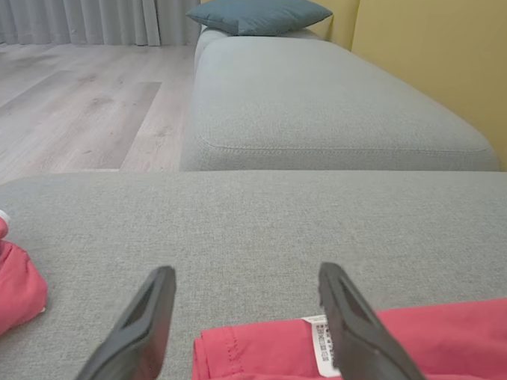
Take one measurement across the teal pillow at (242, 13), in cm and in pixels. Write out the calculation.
Physical size ≈ 65.4 cm
Opposite edges: (187, 13), (331, 13)
Size in the image = 331 - 187 = 144 px
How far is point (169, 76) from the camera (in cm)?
235.2
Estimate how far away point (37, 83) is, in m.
2.130
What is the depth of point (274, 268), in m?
0.272
